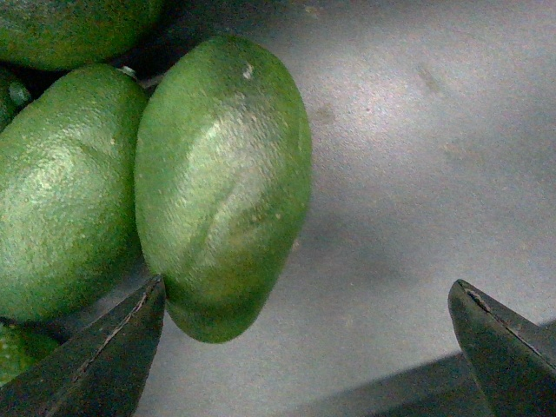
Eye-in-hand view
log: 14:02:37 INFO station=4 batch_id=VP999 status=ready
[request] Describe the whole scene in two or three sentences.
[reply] Several oval green fruits with pale speckles, which look like avocados, are grouped on the left side of a plain grey surface. One lies fully in view beside the others, while the rest are partly cut off by the edge or hidden. Dark ridged gripper tips reach in from the lower corners, and the right side of the surface is mostly empty.
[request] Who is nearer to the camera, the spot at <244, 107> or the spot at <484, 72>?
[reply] The spot at <244, 107> is closer to the camera.
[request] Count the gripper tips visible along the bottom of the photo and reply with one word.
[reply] Two
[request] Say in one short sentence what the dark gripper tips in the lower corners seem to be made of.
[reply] They seem to be made of dark, ridged plastic or rubber.
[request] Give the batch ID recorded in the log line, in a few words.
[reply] VP999
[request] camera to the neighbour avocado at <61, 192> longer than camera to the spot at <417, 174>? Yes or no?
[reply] No
